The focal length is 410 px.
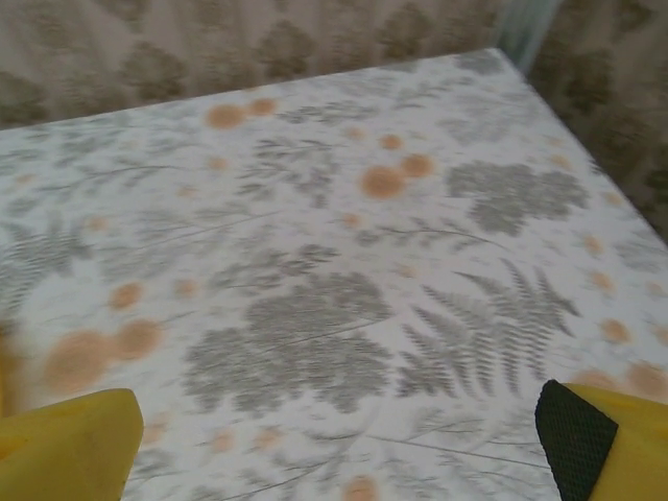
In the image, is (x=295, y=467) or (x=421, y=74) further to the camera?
(x=421, y=74)

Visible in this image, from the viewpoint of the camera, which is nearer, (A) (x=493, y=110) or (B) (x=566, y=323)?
(B) (x=566, y=323)

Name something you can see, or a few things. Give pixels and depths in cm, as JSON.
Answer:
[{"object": "patterned wall", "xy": [261, 43], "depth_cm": 42.8}]

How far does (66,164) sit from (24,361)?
0.631 ft

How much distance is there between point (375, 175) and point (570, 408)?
1.044 feet

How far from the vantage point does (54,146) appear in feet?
1.30

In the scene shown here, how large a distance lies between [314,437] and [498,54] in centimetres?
47.4

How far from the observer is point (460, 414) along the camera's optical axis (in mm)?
271

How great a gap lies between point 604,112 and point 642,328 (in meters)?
0.24

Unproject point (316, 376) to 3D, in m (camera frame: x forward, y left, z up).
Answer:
(0.283, 0.014, -0.088)

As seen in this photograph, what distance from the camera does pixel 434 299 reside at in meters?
0.32

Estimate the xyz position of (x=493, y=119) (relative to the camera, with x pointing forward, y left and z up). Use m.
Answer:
(0.429, -0.165, 0.138)

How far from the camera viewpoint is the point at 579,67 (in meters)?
0.44

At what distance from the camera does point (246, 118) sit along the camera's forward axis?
422 mm

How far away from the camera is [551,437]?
88 millimetres

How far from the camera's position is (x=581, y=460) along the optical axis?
0.08 metres

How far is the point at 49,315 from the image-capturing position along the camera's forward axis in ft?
1.00

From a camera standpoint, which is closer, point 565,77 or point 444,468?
point 444,468
